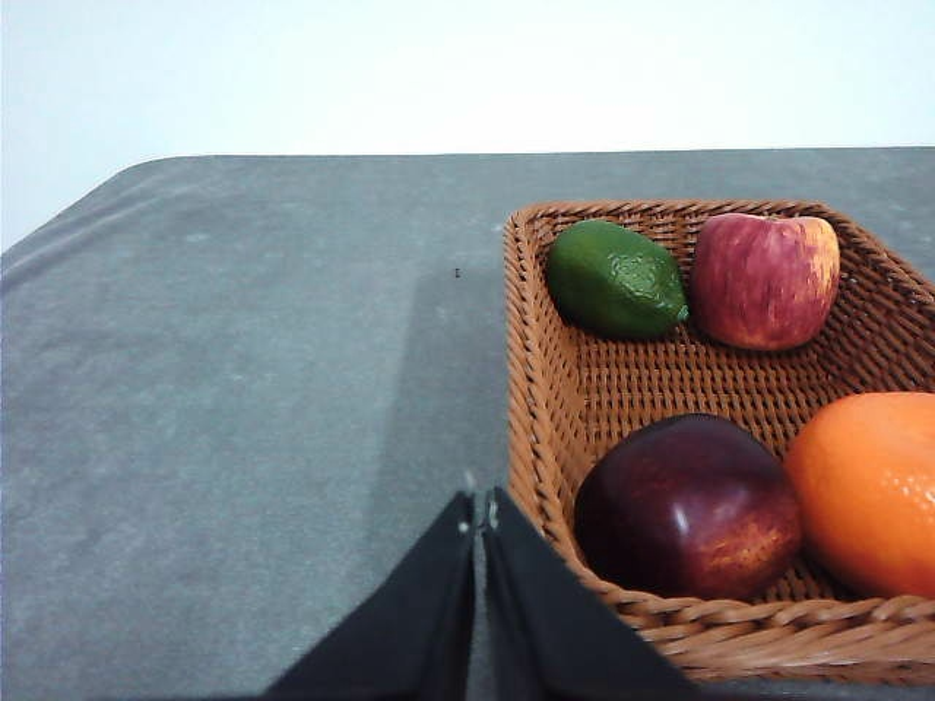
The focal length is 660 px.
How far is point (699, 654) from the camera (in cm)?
15.5
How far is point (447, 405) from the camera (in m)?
0.342
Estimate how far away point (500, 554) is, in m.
0.099
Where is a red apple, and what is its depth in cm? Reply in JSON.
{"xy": [764, 278], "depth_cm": 31.8}
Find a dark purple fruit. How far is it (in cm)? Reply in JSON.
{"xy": [687, 506], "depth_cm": 19.3}
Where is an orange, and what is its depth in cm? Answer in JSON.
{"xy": [871, 489], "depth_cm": 20.1}
